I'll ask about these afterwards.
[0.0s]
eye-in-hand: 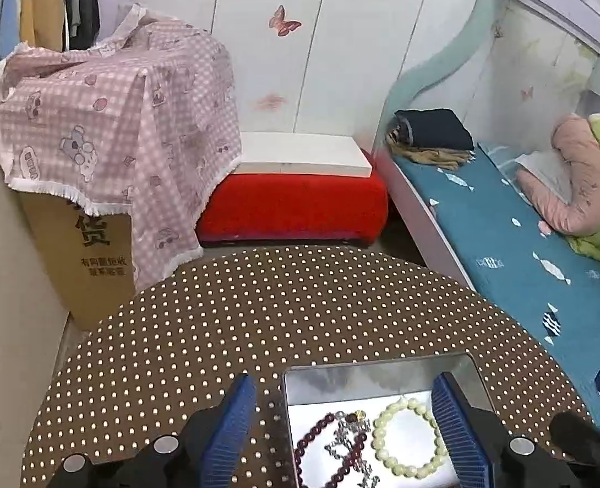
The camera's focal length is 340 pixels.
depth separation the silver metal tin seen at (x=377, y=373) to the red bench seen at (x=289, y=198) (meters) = 1.047
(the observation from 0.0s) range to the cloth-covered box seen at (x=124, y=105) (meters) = 0.587
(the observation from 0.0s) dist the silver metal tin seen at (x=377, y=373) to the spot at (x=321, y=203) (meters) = 1.117
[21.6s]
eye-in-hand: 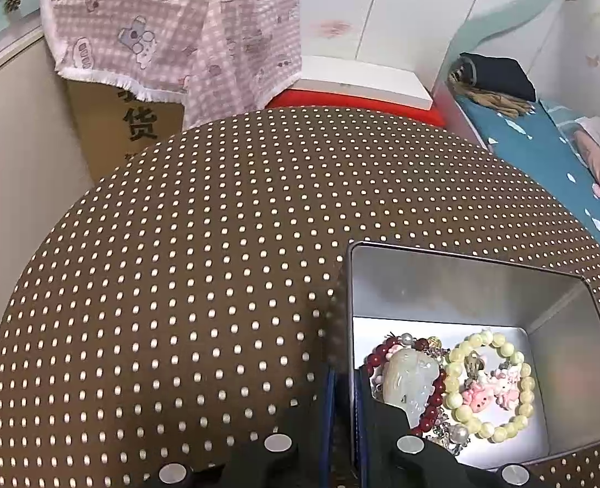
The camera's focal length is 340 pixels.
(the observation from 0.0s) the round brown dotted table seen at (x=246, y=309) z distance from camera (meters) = 0.326
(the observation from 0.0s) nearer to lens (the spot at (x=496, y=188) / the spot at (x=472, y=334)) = spot at (x=472, y=334)
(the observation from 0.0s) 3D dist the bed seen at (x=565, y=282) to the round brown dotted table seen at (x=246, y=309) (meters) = 1.081
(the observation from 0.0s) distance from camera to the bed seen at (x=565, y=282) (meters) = 0.877
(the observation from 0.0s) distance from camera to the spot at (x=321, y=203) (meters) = 1.314
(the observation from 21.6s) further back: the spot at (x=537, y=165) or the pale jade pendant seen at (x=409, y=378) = spot at (x=537, y=165)
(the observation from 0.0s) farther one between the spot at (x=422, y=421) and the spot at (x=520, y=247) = spot at (x=520, y=247)
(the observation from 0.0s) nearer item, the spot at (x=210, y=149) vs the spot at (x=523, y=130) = spot at (x=210, y=149)
